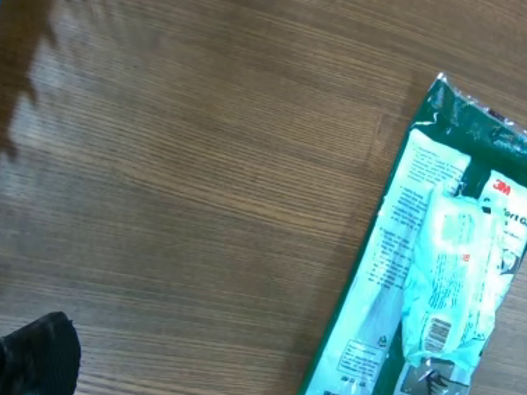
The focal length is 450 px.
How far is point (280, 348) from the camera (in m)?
0.314
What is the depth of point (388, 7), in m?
0.334
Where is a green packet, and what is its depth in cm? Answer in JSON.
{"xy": [469, 153], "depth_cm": 33.8}
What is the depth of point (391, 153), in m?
0.335
